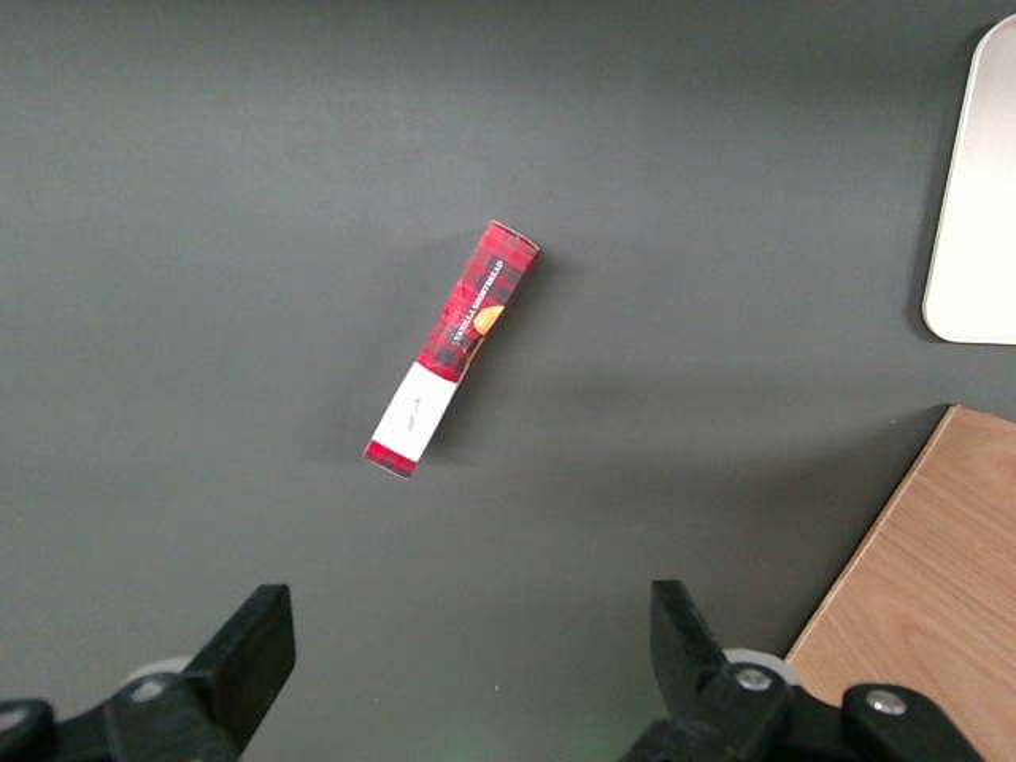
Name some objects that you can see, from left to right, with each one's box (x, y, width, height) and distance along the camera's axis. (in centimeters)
1. red plaid box: [365, 222, 173, 256]; 46.3 cm
2. white tray: [924, 16, 92, 328]; 55.4 cm

